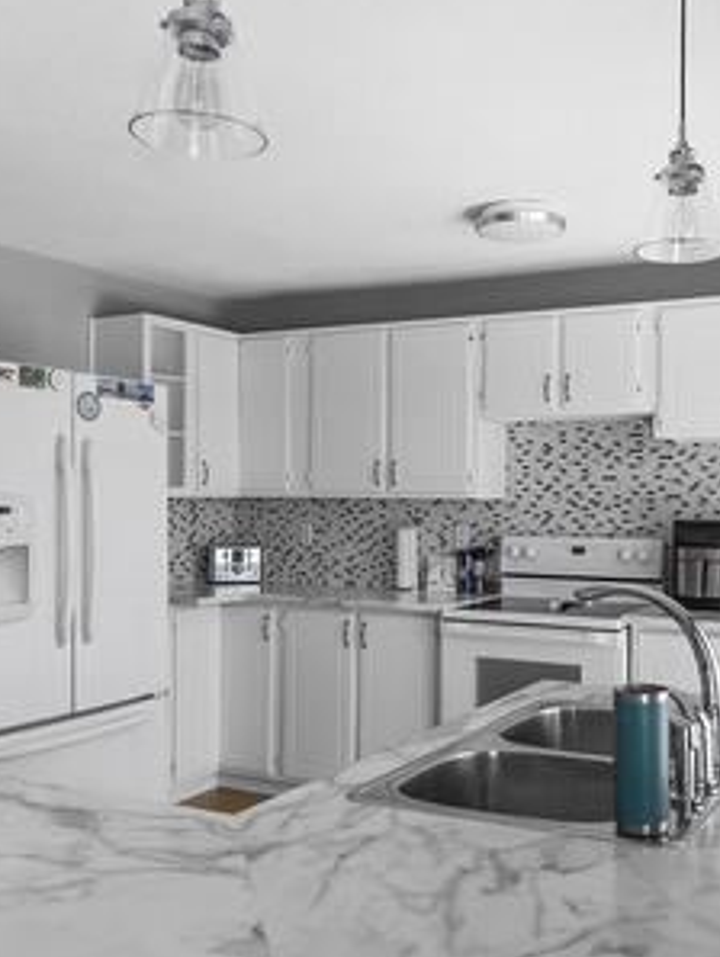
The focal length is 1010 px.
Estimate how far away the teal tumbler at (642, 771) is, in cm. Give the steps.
Endpoints: (641, 683), (643, 839)
True size ≈ 21.8 cm
Size in pixels = √((643 - 641)² + (839 - 683)²) = 156 px
Distance from the camera = focal length · true size / size in pixels = 1010 · 21.8 / 156 = 141.1 cm
